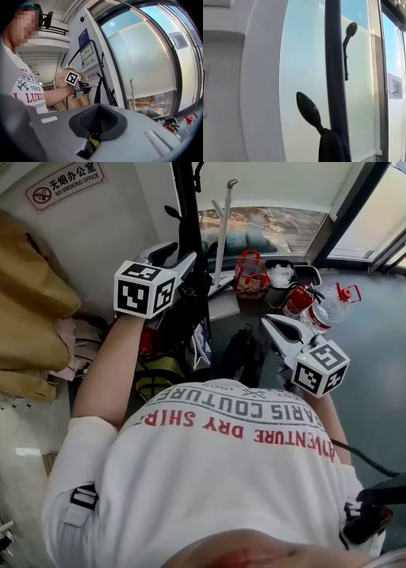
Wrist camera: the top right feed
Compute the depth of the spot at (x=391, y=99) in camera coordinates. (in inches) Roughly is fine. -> 43 inches
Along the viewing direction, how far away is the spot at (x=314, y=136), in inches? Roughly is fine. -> 28 inches
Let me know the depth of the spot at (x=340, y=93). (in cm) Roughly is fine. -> 15 centimeters
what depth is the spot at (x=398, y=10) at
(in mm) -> 1418 millimeters
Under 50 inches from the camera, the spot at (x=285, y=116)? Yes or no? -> yes
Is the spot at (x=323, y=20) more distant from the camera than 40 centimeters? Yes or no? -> yes
